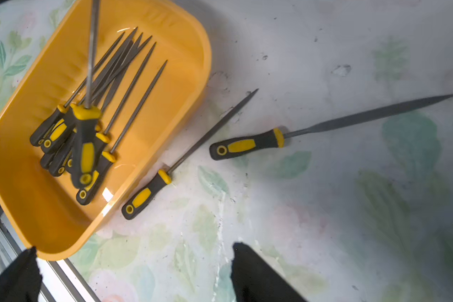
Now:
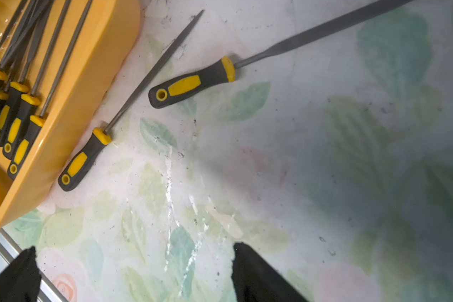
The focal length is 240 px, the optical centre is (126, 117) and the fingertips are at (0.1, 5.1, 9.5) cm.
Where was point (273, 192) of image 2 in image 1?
[313, 242]
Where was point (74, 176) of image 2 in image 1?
[138, 207]
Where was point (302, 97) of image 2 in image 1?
[337, 168]
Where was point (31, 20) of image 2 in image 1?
[111, 76]
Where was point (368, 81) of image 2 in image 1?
[391, 162]
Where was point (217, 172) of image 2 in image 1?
[264, 219]
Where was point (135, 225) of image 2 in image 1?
[187, 257]
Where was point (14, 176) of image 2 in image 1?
[84, 200]
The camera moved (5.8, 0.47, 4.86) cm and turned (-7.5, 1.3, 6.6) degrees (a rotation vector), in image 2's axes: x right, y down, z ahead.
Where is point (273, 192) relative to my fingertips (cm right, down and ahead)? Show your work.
Same point in image 1: (313, 242)
Lens distortion: small
With the camera's turn undone = (313, 242) rotated by (7.5, -1.3, -6.6) degrees = (306, 183)
Parallax in x = 306 - 273 = 33 px
Pixels from centre = 306 - 126 = 180 px
Depth = (focal length × move right - pixels from centre × move ahead) / parallax = (240 × 5.8 - 180 × 4.86) / 33 = (1392 - 874.8) / 33 = 517.2 / 33 = 15.7 cm
Right of the camera ≈ 9.7 cm
Down from the camera ≈ 4.6 cm
Offset = (right, down, depth) - fingertips = (9.7, 4.6, 15.7) - (0.1, 5.1, 9.5) = (9.6, -0.5, 6.2) cm
Between the fingers? no
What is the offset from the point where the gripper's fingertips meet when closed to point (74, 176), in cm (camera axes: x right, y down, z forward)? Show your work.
Same point in image 1: (138, 207)
Lens distortion: small
With the camera's turn undone = (138, 207) rotated by (7.5, -1.3, -6.6) degrees = (140, 171)
Parallax in x = 140 - 74 = 66 px
Pixels from centre = 140 - 126 = 14 px
Depth = (focal length × move right - pixels from centre × move ahead) / parallax = (240 × 5.8 - 14 × 4.86) / 66 = (1392 - 68.04) / 66 = 1323.96 / 66 = 20.1 cm
Right of the camera ≈ -4.3 cm
Down from the camera ≈ 4.6 cm
Offset = (right, down, depth) - fingertips = (-4.3, 4.6, 20.1) - (0.1, 5.1, 9.5) = (-4.4, -0.5, 10.6) cm
Between the fingers? no
